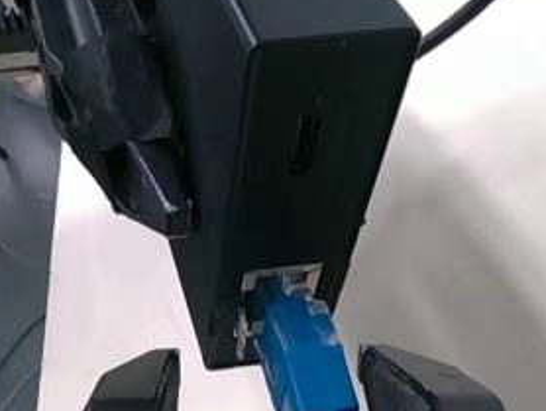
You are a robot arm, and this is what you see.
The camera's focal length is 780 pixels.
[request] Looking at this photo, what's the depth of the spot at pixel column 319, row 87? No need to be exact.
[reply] 93 mm
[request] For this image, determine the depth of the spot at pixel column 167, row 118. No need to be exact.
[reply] 118 mm
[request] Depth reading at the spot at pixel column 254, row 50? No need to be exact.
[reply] 88 mm
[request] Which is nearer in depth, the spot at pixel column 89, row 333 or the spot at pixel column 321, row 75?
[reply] the spot at pixel column 321, row 75
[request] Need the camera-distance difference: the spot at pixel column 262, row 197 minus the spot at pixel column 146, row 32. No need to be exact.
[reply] -22 mm
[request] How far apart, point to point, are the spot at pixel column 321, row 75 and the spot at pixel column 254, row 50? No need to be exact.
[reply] 9 mm
